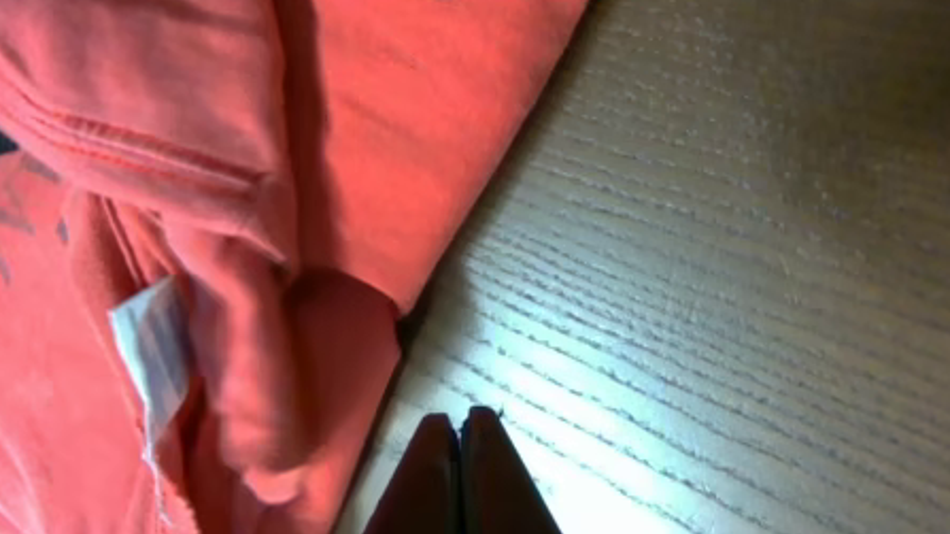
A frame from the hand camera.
Question: Left or right: which way must the jaws travel to line up with the white tag at pixel 147,324?
Answer: Left.

Question: Quick check: fingertips to the white tag at pixel 147,324, along the approach axis, how far?
Answer: 6.9 centimeters.

